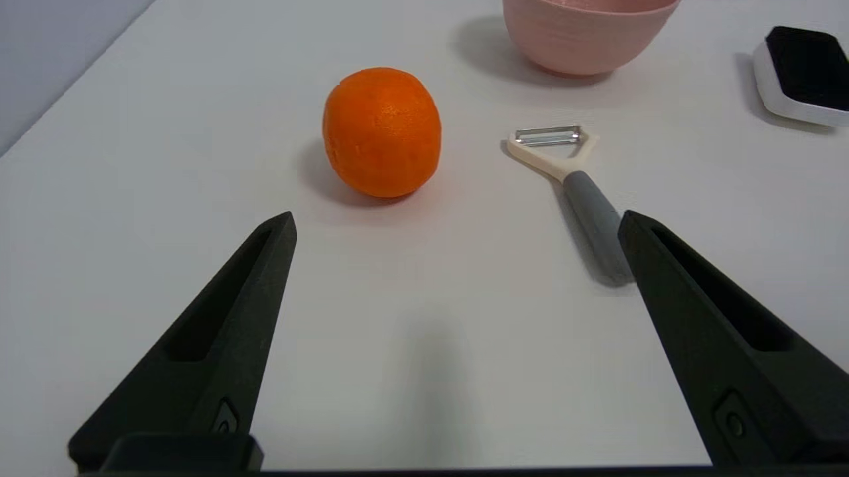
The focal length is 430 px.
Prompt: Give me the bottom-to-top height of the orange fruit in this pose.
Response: Its top is 2.9 inches up.

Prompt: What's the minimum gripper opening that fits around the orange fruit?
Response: Roughly 2.7 inches.

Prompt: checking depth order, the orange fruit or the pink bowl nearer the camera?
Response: The orange fruit is nearer the lens.

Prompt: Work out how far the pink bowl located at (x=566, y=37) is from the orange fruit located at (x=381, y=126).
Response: About 7.6 inches apart.

